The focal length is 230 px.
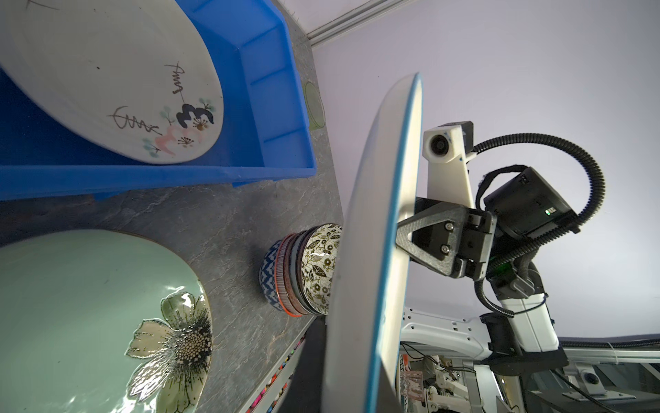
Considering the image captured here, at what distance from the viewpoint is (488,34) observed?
0.633 m

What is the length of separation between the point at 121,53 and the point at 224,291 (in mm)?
260

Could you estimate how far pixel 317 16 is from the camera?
72.3 cm

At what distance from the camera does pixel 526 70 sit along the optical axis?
0.612 m

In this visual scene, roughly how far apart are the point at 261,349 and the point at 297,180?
0.311 meters

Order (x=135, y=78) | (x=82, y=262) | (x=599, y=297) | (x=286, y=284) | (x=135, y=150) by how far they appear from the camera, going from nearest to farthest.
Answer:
(x=82, y=262), (x=135, y=150), (x=135, y=78), (x=286, y=284), (x=599, y=297)

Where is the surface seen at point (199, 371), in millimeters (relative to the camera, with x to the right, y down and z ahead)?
(-139, 161, 238)

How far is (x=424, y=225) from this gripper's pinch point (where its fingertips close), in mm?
147

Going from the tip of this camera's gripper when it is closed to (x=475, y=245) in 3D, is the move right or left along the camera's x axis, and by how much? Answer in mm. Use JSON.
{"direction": "right", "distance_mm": 138}

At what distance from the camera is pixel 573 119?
0.587 metres

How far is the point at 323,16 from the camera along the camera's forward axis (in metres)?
0.729

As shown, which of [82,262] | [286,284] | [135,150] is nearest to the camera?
[82,262]

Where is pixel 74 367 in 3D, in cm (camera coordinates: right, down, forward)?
(-19.3, 11.3, 17.2)

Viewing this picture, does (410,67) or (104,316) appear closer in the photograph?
(104,316)

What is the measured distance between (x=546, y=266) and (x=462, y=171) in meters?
0.617

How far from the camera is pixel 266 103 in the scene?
39.9 cm

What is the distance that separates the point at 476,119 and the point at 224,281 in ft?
2.371

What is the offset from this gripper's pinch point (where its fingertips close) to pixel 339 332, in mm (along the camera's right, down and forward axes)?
(2, -19, -32)

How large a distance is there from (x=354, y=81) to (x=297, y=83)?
43.6 centimetres

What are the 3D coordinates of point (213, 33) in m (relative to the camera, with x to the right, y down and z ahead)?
(-0.184, -0.240, 0.353)

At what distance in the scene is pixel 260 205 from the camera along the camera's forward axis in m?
0.394

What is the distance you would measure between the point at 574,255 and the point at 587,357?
0.818 feet

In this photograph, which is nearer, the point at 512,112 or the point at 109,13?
the point at 109,13

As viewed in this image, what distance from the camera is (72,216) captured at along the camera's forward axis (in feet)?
0.606

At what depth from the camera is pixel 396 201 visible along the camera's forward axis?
2.65 inches

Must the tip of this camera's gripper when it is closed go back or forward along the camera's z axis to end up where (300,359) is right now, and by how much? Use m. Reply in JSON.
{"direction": "back", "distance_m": 0.022}

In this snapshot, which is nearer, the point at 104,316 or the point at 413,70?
the point at 104,316
